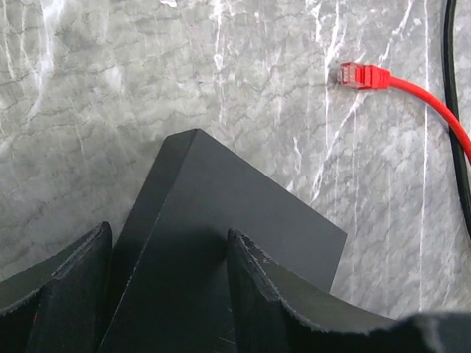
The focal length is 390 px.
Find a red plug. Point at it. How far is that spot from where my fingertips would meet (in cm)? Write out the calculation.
Where the fingertips would meet: pixel (167, 237), depth: about 14.9 cm
Red plug: pixel (358, 76), depth: about 21.7 cm
Ahead = object depth - fingertip depth = 21.7 - 14.9 = 6.8 cm
Right of the fingertips: about 10.4 cm
Down from the fingertips: about -8.2 cm
Straight-line distance = sqrt(ahead^2 + right^2 + down^2) = sqrt(6.8^2 + 10.4^2 + (-8.2)^2) = 14.9 cm
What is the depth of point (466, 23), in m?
0.308
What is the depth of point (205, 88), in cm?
17.9
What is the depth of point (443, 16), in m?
0.290
